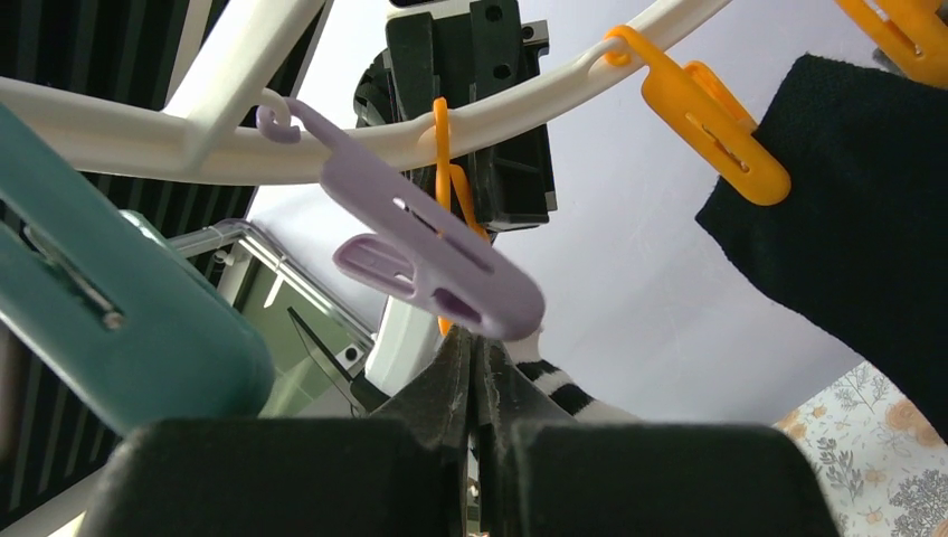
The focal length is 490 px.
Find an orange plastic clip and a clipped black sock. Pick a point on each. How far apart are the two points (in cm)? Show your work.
Orange plastic clip: at (685, 94), depth ≈ 14.0 cm
Clipped black sock: at (841, 251), depth ≈ 14.0 cm
Gap in the image plane ≈ 6.5 cm
Depth gap = 14.0 - 14.0 = 0.0 cm
Straight-line distance = √(gap in the image plane² + depth gap²) = √(6.5² + 0.0²) = 6.5 cm
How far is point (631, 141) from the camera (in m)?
0.663
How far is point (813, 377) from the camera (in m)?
0.660
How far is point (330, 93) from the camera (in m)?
0.818
